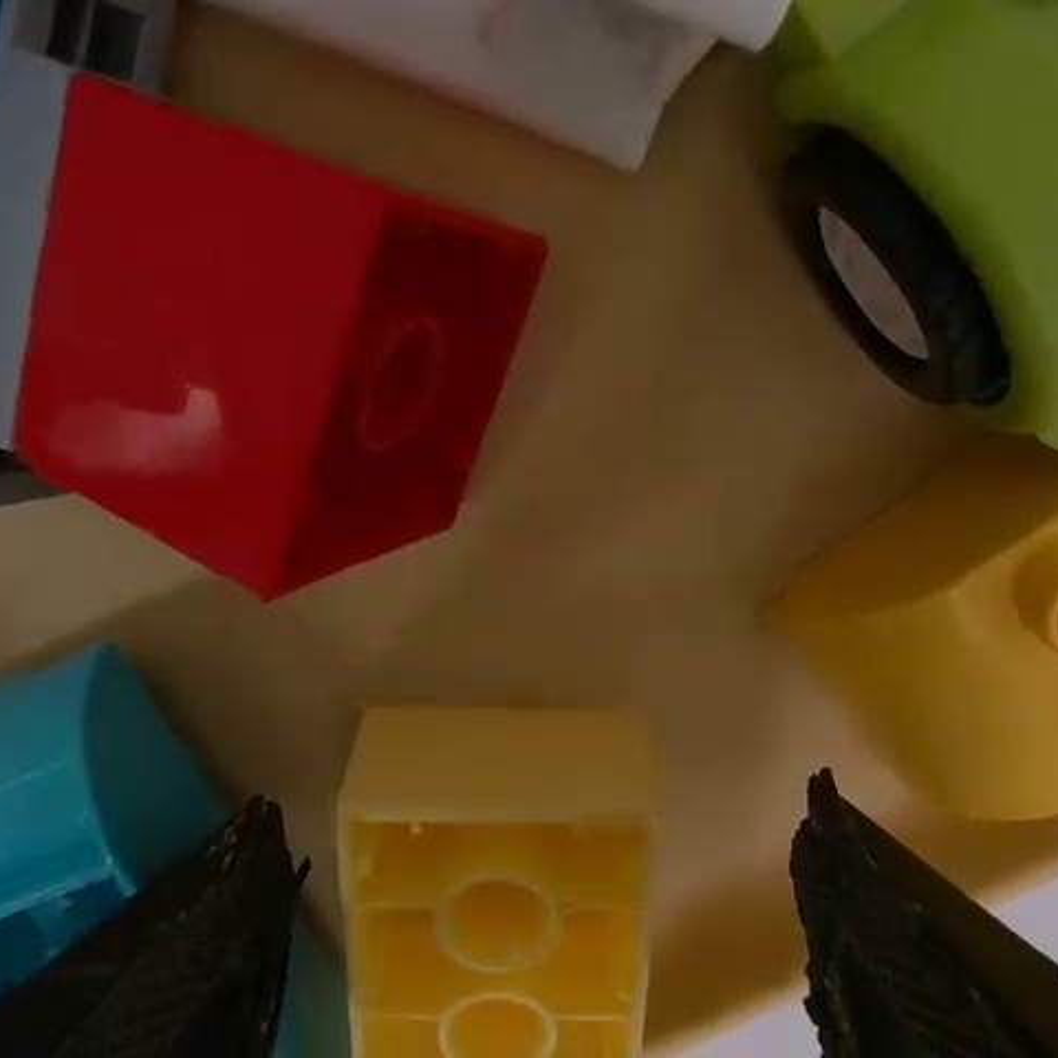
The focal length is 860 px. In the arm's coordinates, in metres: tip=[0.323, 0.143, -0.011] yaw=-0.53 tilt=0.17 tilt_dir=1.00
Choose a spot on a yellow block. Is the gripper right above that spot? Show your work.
Yellow block: pixel (497, 880)
Where the gripper would land: (530, 849)
Offset right in the image ≈ -0.003 m
Offset up in the image ≈ 0.001 m
Image right, in the arm's axes = (cos(yaw), sin(yaw)) = (cos(-0.53), sin(-0.53)) = (0.863, -0.506)
Image up, in the arm's axes = (-sin(yaw), cos(yaw)) = (0.506, 0.863)
Move = offset right × image right + offset up × image up = -0.003 × (0.863, -0.506) + 0.001 × (0.506, 0.863) = (-0.002, 0.002) m
New position = tip + move = (0.323, 0.143) + (-0.002, 0.002) = (0.321, 0.145) m
Length of the move = √((-0.002)² + 0.002²) = 0.003 m
Lined up (within 0.02 m)? 0.003 < 0.02, so yes
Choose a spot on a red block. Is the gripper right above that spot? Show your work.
Red block: pixel (219, 353)
Where the gripper would land: (530, 849)
Offset right in the image ≈ -0.023 m
Offset up in the image ≈ 0.055 m
Image right, in the arm's axes = (cos(yaw), sin(yaw)) = (cos(-0.53), sin(-0.53)) = (0.863, -0.506)
Image up, in the arm's axes = (-sin(yaw), cos(yaw)) = (0.506, 0.863)
Move = offset right × image right + offset up × image up = -0.023 × (0.863, -0.506) + 0.055 × (0.506, 0.863) = (0.008, 0.059) m
New position = tip + move = (0.323, 0.143) + (0.008, 0.059) = (0.331, 0.202) m
Length of the move = √(0.008² + 0.059²) = 0.060 m
Lined up (within 0.02 m)? 0.060 ≥ 0.02, so no
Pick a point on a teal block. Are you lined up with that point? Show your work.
Teal block: pixel (25, 818)
Where the gripper would land: (530, 849)
Offset right in the image ≈ -0.051 m
Offset up in the image ≈ 0.008 m
Image right, in the arm's axes = (cos(yaw), sin(yaw)) = (cos(-0.53), sin(-0.53)) = (0.863, -0.506)
Image up, in the arm's axes = (-sin(yaw), cos(yaw)) = (0.506, 0.863)
Move = offset right × image right + offset up × image up = -0.051 × (0.863, -0.506) + 0.008 × (0.506, 0.863) = (-0.040, 0.033) m
New position = tip + move = (0.323, 0.143) + (-0.040, 0.033) = (0.283, 0.176) m
Length of the move = √((-0.040)² + 0.033²) = 0.052 m
Lined up (within 0.02 m)? 0.052 ≥ 0.02, so no
